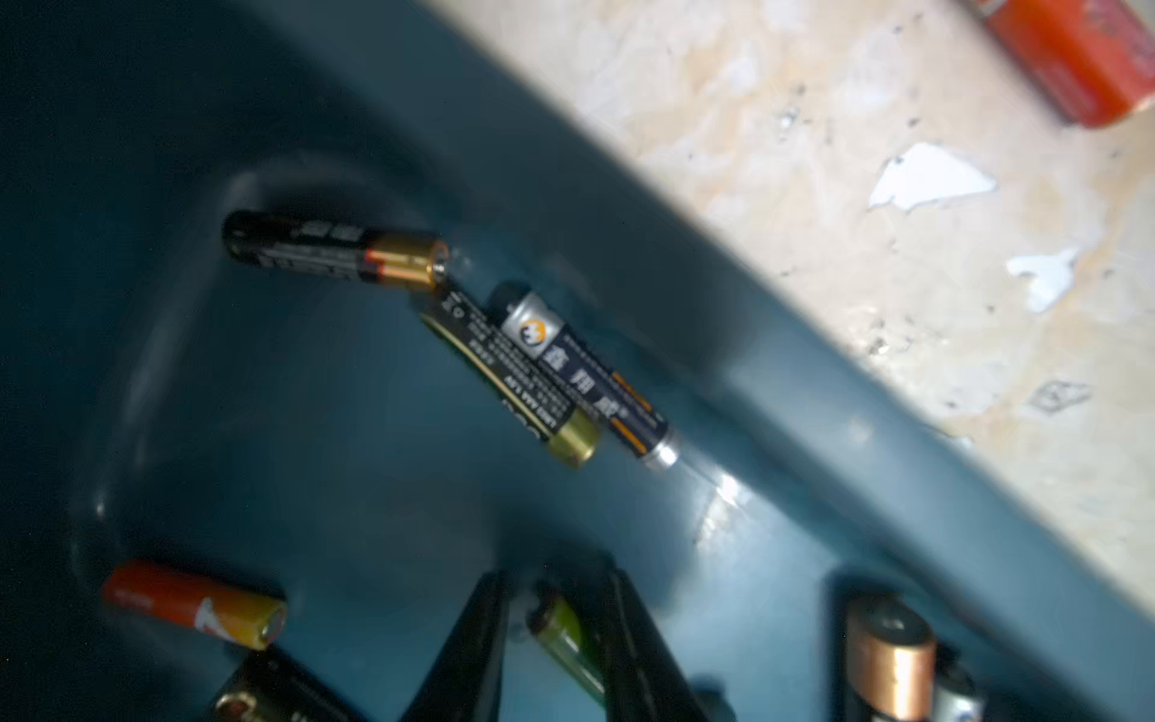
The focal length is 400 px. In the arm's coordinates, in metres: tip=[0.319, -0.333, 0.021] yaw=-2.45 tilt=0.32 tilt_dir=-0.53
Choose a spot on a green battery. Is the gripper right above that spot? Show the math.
Green battery: at (559, 633)
Going straight down, the gripper lands at: (563, 590)
Error right in the image ~ -0.001 m
Error up in the image ~ -0.007 m
Image right, in the arm's axes = (cos(yaw), sin(yaw)) = (cos(-2.45), sin(-2.45)) = (-0.770, -0.638)
Image up, in the arm's axes = (-sin(yaw), cos(yaw)) = (0.638, -0.770)
Move = error right * image right + error up * image up = -0.001 * (-0.770, -0.638) + (-0.007) * (0.638, -0.770) = (-0.004, 0.006) m
Goal = tip + move = (0.319, -0.333) + (-0.004, 0.006) = (0.315, -0.327) m
Distance to move = sqrt((-0.004)**2 + 0.006**2) = 0.007 m
Lined up (within 0.02 m)? 0.007 < 0.02, so yes
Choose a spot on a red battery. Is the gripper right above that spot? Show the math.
Red battery: at (238, 615)
Going straight down, the gripper lands at: (563, 590)
Error right in the image ~ -0.080 m
Error up in the image ~ -0.008 m
Image right, in the arm's axes = (cos(yaw), sin(yaw)) = (cos(-2.45), sin(-2.45)) = (-0.770, -0.638)
Image up, in the arm's axes = (-sin(yaw), cos(yaw)) = (0.638, -0.770)
Move = error right * image right + error up * image up = -0.080 * (-0.770, -0.638) + (-0.008) * (0.638, -0.770) = (0.056, 0.057) m
Goal = tip + move = (0.319, -0.333) + (0.056, 0.057) = (0.375, -0.276) m
Distance to move = sqrt(0.056**2 + 0.057**2) = 0.080 m
Lined up (within 0.02 m)? 0.080 >= 0.02, so no
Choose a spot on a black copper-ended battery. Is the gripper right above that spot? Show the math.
Black copper-ended battery: at (331, 249)
Going straight down, the gripper lands at: (563, 590)
Error right in the image ~ -0.046 m
Error up in the image ~ 0.073 m
Image right, in the arm's axes = (cos(yaw), sin(yaw)) = (cos(-2.45), sin(-2.45)) = (-0.770, -0.638)
Image up, in the arm's axes = (-sin(yaw), cos(yaw)) = (0.638, -0.770)
Move = error right * image right + error up * image up = -0.046 * (-0.770, -0.638) + 0.073 * (0.638, -0.770) = (0.082, -0.027) m
Goal = tip + move = (0.319, -0.333) + (0.082, -0.027) = (0.401, -0.360) m
Distance to move = sqrt(0.082**2 + (-0.027)**2) = 0.086 m
Lined up (within 0.02 m)? 0.086 >= 0.02, so no
